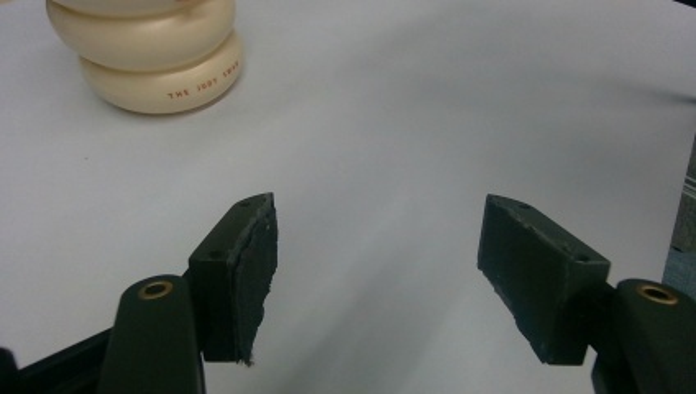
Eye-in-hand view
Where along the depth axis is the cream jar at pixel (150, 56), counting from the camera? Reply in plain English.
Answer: Estimated at 19.9 centimetres.
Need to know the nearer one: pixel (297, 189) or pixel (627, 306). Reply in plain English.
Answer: Pixel (627, 306) is in front.
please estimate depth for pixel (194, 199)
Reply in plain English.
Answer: Around 20.6 centimetres.
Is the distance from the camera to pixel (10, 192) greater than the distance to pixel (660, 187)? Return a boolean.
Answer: False
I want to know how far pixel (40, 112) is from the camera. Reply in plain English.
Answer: About 23.3 centimetres from the camera.
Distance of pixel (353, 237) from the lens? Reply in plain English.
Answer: Around 20.1 centimetres.
